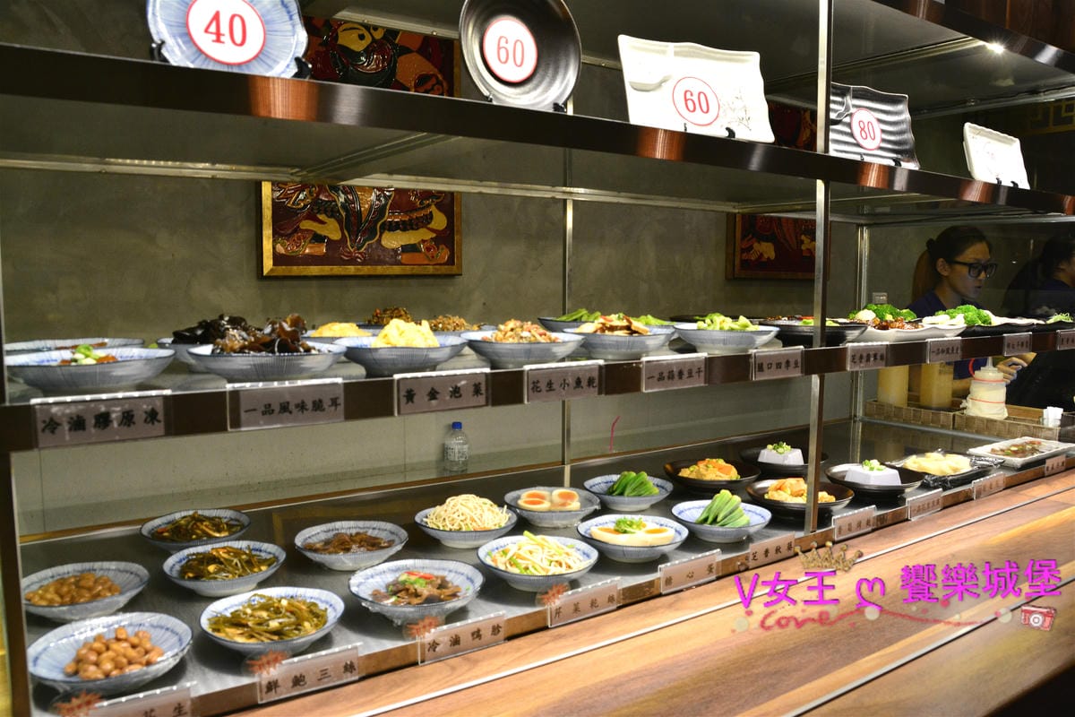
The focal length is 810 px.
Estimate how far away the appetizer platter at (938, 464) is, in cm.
154.1
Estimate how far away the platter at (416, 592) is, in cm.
100.0
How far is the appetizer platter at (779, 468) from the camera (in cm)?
169.3
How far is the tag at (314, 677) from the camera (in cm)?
85.1
